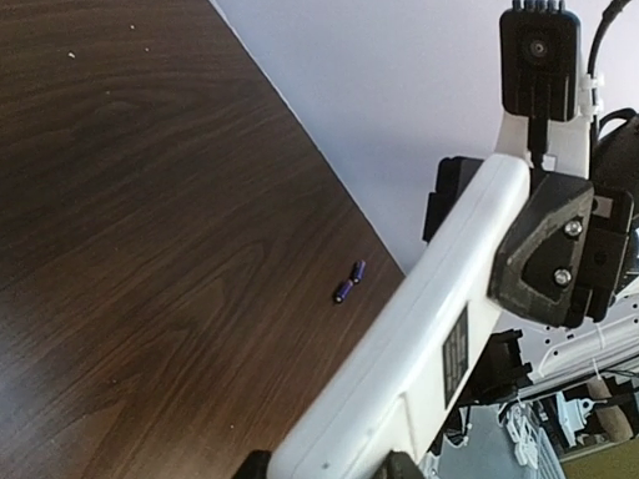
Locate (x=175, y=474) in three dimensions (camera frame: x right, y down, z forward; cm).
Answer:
(-9.6, 15.5, 23.7)

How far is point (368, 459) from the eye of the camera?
7.6 cm

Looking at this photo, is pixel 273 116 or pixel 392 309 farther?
pixel 273 116

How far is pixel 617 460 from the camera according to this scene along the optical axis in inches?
82.60

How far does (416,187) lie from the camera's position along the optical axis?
2.157 ft

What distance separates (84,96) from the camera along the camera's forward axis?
31.7cm

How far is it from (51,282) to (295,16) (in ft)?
1.837

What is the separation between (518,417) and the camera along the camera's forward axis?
78.0cm

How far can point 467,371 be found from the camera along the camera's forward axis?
12.5 cm

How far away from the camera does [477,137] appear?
596 millimetres

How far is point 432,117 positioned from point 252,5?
353mm

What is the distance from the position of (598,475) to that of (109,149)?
3.231 meters

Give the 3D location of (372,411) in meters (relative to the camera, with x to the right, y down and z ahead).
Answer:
(0.010, 0.034, 0.078)

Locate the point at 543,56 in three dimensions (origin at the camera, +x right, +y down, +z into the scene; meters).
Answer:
(0.094, -0.078, 0.149)

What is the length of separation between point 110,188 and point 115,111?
0.283 feet

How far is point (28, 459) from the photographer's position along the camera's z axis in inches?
6.74

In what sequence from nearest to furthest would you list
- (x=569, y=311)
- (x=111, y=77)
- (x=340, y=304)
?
(x=569, y=311) < (x=111, y=77) < (x=340, y=304)

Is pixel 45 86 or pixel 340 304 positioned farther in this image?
pixel 340 304

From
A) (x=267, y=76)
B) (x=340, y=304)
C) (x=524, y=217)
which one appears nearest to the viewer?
(x=524, y=217)

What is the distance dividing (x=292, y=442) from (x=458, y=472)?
57.1 cm

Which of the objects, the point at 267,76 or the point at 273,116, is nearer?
the point at 273,116

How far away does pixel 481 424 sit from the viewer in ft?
2.142

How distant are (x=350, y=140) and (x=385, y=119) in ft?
0.220
